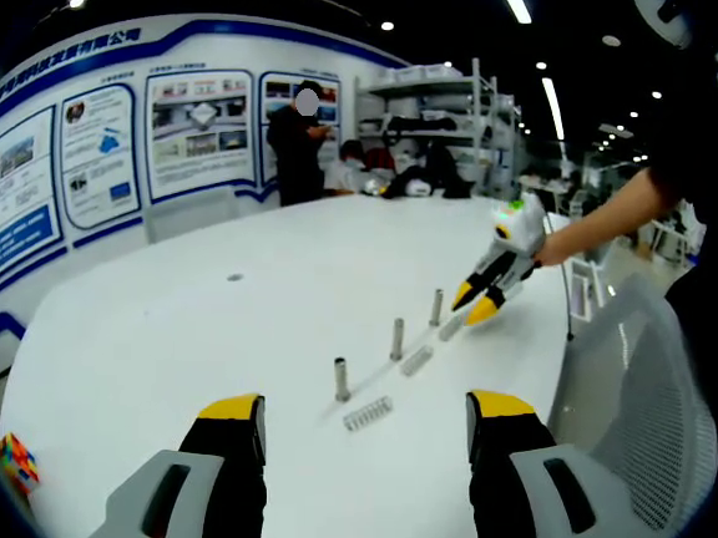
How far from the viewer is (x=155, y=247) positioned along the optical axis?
760mm

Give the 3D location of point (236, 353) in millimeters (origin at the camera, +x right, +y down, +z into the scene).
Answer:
(-170, 116, 325)

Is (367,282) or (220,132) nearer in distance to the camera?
(367,282)

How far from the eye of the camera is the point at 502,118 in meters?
2.715

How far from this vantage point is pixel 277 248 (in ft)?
2.267

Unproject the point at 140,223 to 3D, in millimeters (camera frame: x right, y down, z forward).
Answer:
(-1683, -358, 1501)

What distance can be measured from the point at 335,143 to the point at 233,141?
45.48 inches

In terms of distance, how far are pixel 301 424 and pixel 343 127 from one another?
9.738 ft

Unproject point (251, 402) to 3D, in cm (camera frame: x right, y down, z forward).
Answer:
(-4.4, 5.4, 9.2)

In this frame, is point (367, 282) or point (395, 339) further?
point (367, 282)

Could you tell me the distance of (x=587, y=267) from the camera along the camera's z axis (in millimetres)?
702

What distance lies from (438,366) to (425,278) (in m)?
0.247

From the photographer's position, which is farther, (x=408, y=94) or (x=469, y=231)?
(x=408, y=94)

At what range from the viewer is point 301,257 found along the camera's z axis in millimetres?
634

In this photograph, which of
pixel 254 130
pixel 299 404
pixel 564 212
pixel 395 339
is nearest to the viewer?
pixel 299 404

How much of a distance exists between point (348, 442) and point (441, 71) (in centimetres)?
290.5

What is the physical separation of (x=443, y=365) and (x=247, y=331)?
28.4 cm

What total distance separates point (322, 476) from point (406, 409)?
11.5 centimetres

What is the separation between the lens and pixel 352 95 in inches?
100.22

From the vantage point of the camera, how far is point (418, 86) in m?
2.219

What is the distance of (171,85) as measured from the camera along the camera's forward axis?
4.198 ft

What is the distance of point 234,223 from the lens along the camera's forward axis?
975 mm

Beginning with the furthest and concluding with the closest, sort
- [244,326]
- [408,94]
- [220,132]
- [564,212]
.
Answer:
[564,212]
[408,94]
[220,132]
[244,326]
